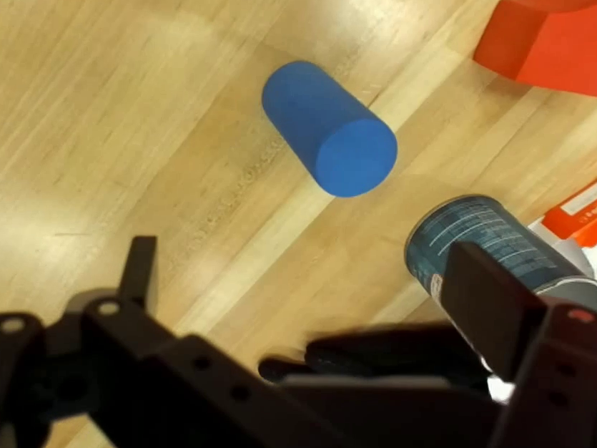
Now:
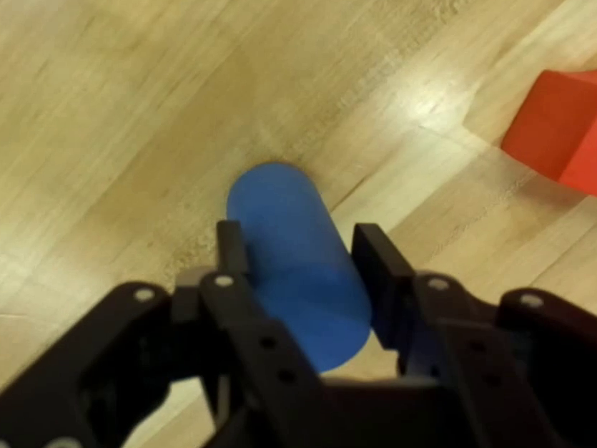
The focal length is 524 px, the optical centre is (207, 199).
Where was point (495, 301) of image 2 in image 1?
[473, 171]
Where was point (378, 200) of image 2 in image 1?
[389, 108]
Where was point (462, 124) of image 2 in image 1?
[446, 45]
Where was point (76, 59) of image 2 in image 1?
[170, 32]
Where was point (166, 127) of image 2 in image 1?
[236, 74]
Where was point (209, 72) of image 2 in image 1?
[267, 30]
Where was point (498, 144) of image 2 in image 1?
[471, 56]
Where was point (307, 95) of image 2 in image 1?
[336, 38]
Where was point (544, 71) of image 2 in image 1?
out of view
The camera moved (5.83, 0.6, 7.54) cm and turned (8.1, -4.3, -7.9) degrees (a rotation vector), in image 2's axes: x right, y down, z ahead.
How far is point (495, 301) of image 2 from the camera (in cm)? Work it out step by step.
In image 1: (473, 171)
Lens distortion: small
With the camera's turn undone = (473, 171) rotated by (-8.1, 4.3, 7.9) degrees = (523, 287)
Parallax in x = 523 - 495 = 28 px
Pixels from centre = 523 - 207 = 316 px
Depth = (focal length * move right - pixels from centre * move ahead) / parallax = (524 * 5.83 - 316 * 7.54) / 28 = (3054.92 - 2382.64) / 28 = 672.28 / 28 = 24.0 cm
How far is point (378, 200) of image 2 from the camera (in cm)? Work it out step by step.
In image 1: (389, 108)
Lens distortion: small
With the camera's turn undone = (389, 108) rotated by (-8.1, 4.3, 7.9) degrees = (438, 210)
Parallax in x = 438 - 378 = 60 px
Pixels from centre = 438 - 207 = 231 px
Depth = (focal length * move right - pixels from centre * move ahead) / parallax = (524 * 5.83 - 231 * 7.54) / 60 = (3054.92 - 1741.74) / 60 = 1313.18 / 60 = 21.9 cm
